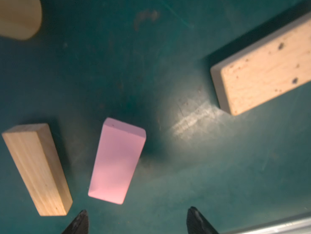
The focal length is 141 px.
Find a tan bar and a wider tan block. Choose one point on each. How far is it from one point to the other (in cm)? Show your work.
Tan bar: at (37, 169), depth: about 10.5 cm
Wider tan block: at (279, 60), depth: about 7.6 cm
Gap across the image: about 16.3 cm
Depth gap = 10.5 - 7.6 = 2.9 cm
Straight-line distance = sqrt(gap across the image^2 + depth gap^2) = sqrt(16.3^2 + 2.9^2) = 16.6 cm
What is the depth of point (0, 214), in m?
0.147
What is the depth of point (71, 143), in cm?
11.3
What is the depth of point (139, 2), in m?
0.078
